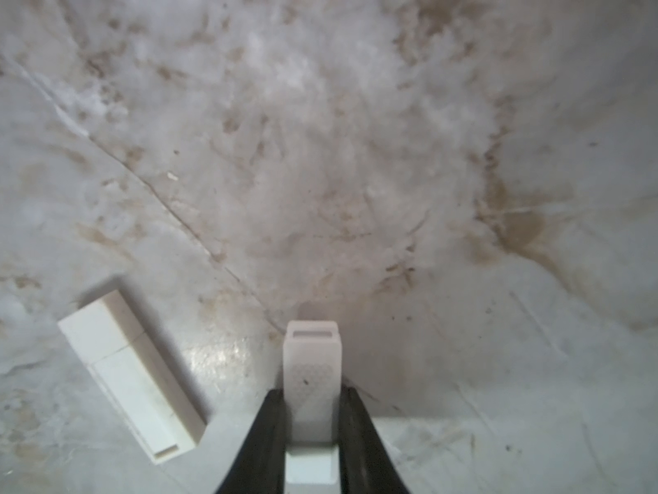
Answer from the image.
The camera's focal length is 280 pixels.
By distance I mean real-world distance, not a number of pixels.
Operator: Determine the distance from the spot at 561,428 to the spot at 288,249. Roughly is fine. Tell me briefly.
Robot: Close to 11 cm.
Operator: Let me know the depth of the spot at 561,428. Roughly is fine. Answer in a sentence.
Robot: It's roughly 10 cm from the lens.
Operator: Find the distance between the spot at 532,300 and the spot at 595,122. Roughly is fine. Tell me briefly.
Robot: Approximately 5 cm.
